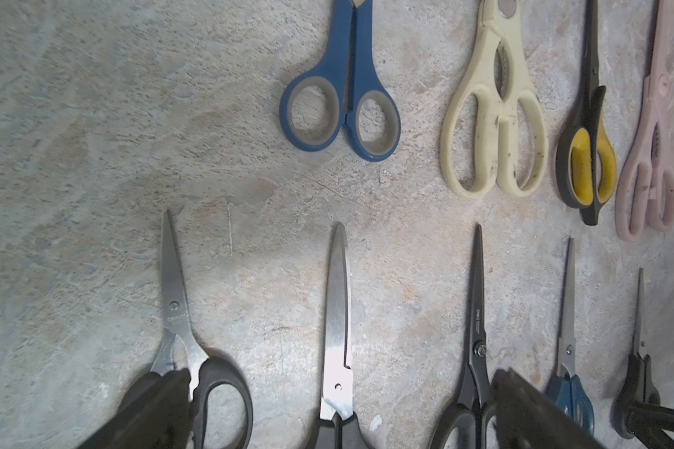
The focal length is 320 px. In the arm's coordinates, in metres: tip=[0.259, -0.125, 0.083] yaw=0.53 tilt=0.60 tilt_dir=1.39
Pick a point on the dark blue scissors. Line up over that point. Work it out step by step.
Dark blue scissors: at (344, 62)
Going straight down, the gripper lands at: (285, 302)
Offset right in the image: about 0.028 m
Offset up in the image: about 0.112 m
Image right, in the arm's axes = (cos(yaw), sin(yaw)) = (cos(0.53), sin(0.53)) = (0.863, 0.506)
Image up, in the arm's axes = (-sin(yaw), cos(yaw)) = (-0.506, 0.863)
Move = offset right * image right + offset up * image up = 0.028 * (0.863, 0.506) + 0.112 * (-0.506, 0.863) = (-0.033, 0.111) m
New position = tip + move = (0.259, -0.125) + (-0.033, 0.111) = (0.226, -0.014) m
Length of the move = sqrt((-0.033)^2 + 0.111^2) = 0.116 m
Lined up before moving (within 0.02 m)? 0.116 >= 0.02, so no
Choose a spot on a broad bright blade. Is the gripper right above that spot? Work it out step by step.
Broad bright blade: at (338, 372)
Going straight down, the gripper lands at: (285, 302)
Offset right in the image: about 0.029 m
Offset up in the image: about -0.039 m
Image right, in the arm's axes = (cos(yaw), sin(yaw)) = (cos(0.53), sin(0.53)) = (0.863, 0.506)
Image up, in the arm's axes = (-sin(yaw), cos(yaw)) = (-0.506, 0.863)
Move = offset right * image right + offset up * image up = 0.029 * (0.863, 0.506) + (-0.039) * (-0.506, 0.863) = (0.045, -0.019) m
New position = tip + move = (0.259, -0.125) + (0.045, -0.019) = (0.304, -0.144) m
Length of the move = sqrt(0.045^2 + (-0.019)^2) = 0.049 m
Lined up (within 0.02 m)? 0.049 >= 0.02, so no
